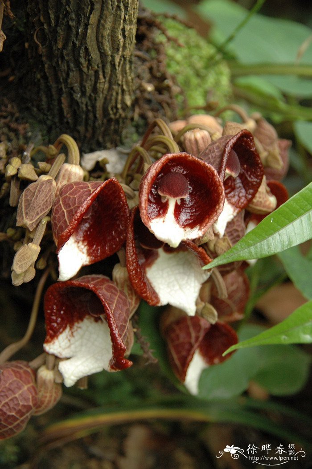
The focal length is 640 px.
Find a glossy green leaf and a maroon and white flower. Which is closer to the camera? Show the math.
Glossy green leaf: at (256, 370), depth ≈ 33.4 cm
Maroon and white flower: at (87, 326), depth ≈ 24.7 cm
Depths: 24.7 < 33.4
Answer: maroon and white flower
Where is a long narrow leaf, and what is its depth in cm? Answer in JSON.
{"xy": [275, 231], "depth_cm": 22.1}
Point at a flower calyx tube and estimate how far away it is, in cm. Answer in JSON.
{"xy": [195, 346], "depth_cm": 26.3}
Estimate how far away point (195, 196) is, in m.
0.233
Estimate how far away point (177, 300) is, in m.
0.247
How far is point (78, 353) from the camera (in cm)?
24.6
